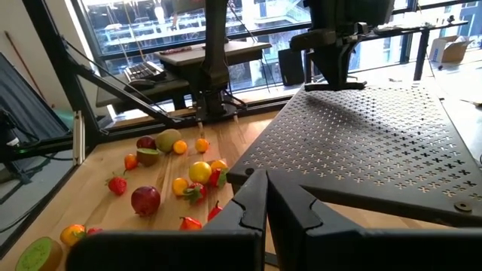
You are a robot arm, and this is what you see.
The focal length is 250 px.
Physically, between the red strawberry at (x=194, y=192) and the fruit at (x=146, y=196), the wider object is the fruit.
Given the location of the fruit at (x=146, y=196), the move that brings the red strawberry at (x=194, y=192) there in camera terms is 7.6 centimeters to the left, 0.4 centimeters down and 1.7 centimeters back.
